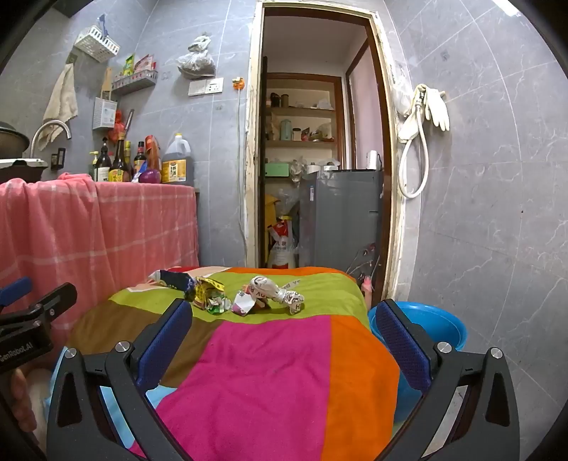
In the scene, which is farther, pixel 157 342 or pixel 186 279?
pixel 186 279

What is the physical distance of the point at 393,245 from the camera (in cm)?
100.8

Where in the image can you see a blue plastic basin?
(428, 327)

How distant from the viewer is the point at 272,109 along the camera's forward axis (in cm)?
201.0

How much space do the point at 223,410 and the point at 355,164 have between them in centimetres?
212.8

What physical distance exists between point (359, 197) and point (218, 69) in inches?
43.43

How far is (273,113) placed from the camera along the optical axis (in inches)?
80.89

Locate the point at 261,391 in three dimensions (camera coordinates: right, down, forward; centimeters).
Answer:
(-2.2, 16.4, 18.8)

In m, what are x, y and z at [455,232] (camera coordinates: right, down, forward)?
(0.707, -0.018, 0.677)

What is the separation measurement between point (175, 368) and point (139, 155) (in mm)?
959

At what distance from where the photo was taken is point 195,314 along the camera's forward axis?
0.333 m

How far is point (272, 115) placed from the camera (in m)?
2.035

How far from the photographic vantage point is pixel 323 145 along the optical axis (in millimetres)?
2142

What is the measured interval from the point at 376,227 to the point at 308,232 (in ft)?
1.522

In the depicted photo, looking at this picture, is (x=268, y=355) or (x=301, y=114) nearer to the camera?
(x=268, y=355)

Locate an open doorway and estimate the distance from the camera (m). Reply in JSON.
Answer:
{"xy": [319, 159], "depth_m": 2.188}

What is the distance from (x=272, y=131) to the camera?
81.33 inches

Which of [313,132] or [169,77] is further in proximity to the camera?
[313,132]

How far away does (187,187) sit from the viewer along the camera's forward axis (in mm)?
754
